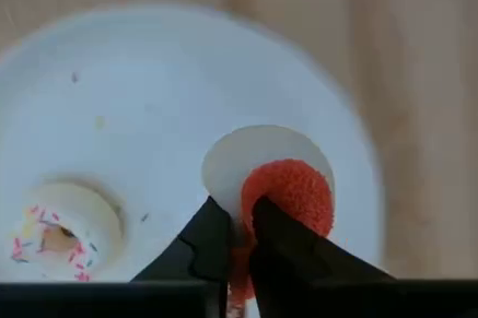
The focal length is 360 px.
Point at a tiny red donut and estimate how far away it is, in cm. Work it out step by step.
Location: (286, 180)
Edge pixels: (241, 195), (331, 198)
Span in pixels = √((331 - 241)² + (198 - 195)²) = 90 px
Real span ≈ 2.5 cm
Depth = focal length × real span / span in pixels = 360 × 2.5 / 90 = 10.0 cm
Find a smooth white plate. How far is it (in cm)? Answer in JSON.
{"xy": [103, 106], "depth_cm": 15.6}
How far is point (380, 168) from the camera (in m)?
0.167
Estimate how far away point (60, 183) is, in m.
0.164
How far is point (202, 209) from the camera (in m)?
0.093
